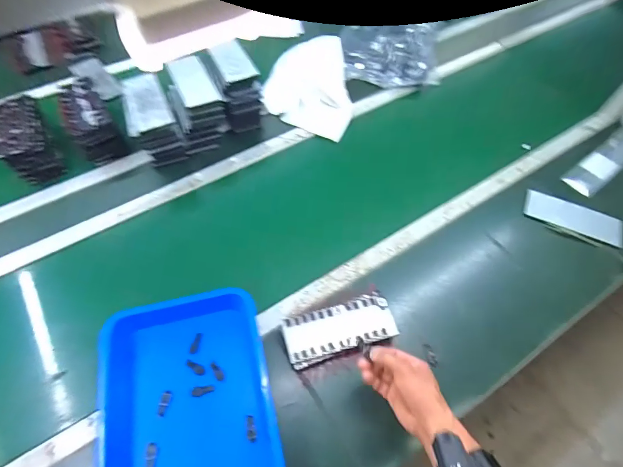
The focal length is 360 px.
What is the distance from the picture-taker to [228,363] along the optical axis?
0.649 m

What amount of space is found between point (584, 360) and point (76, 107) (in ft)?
6.058

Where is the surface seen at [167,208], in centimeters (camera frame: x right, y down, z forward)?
(-32.1, -5.6, 79.7)

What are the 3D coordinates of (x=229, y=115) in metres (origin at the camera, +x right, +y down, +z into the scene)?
(-0.209, -0.296, 0.907)

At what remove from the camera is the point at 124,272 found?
2.483 feet

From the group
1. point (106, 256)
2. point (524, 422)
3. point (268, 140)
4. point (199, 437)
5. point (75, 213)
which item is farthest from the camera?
point (524, 422)

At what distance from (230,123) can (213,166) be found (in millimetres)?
115

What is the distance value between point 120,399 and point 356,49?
3.467 feet

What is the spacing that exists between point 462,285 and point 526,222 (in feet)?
0.708

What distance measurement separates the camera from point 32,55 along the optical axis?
1085 millimetres

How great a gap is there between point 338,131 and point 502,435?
1156 millimetres

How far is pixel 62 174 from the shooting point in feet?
2.790

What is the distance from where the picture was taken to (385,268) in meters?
1.015

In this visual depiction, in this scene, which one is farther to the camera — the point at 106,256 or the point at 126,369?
the point at 106,256

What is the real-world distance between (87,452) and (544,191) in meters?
1.051

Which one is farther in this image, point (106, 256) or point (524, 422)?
point (524, 422)

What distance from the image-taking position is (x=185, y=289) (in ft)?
2.668

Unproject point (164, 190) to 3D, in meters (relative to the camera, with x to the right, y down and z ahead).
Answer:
(-0.356, -0.105, 0.862)

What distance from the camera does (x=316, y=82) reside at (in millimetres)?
1016

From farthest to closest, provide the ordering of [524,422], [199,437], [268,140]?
[524,422]
[268,140]
[199,437]

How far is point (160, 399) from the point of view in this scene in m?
0.608

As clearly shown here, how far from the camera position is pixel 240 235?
2.892ft
